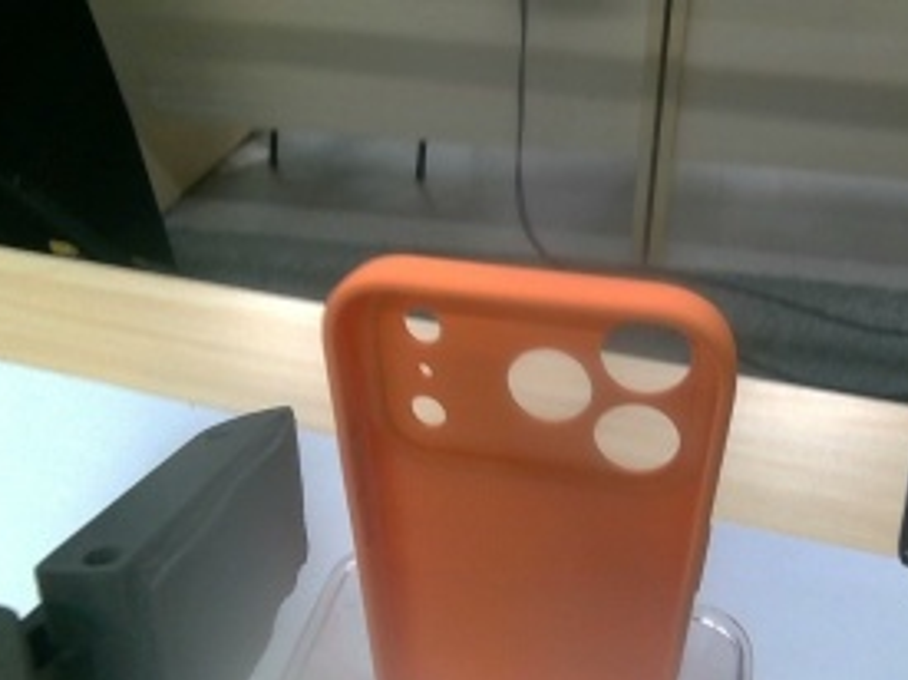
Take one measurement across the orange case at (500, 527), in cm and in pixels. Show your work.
Real span ≈ 7.6 cm
Opposite edges: (351, 511), (705, 549)
Span in the image = √((705 − 351)² + (549 − 511)²) = 356 px
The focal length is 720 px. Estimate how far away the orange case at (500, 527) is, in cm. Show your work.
Distance = focal length × real span ÷ span in the image = 720 × 7.6 ÷ 356 = 15.4 cm
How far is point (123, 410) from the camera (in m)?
0.32
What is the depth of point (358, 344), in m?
0.14
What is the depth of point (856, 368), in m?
1.36
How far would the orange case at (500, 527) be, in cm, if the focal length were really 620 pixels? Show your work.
Distance = focal length × real span ÷ span in the image = 620 × 7.6 ÷ 356 = 13.2 cm
